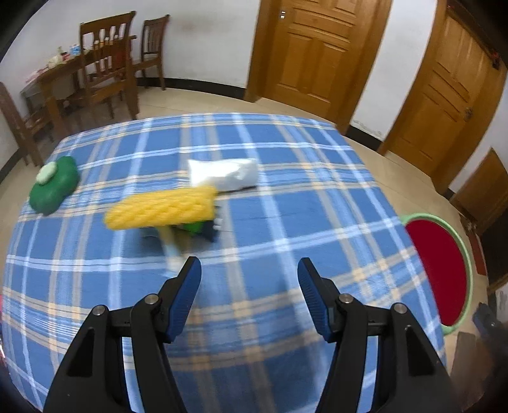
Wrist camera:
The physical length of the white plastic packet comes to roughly 6.9 centimeters.
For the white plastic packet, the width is 3.1 centimeters.
